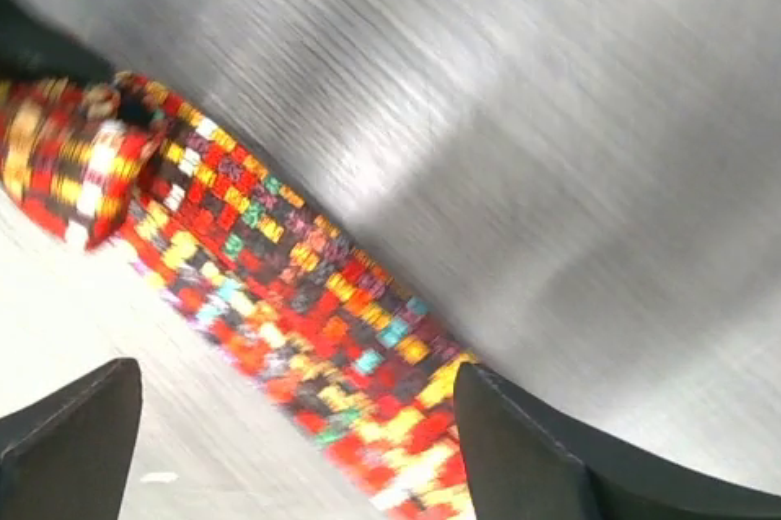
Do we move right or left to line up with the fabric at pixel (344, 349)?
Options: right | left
right
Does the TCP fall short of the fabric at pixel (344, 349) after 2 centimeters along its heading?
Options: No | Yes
Yes
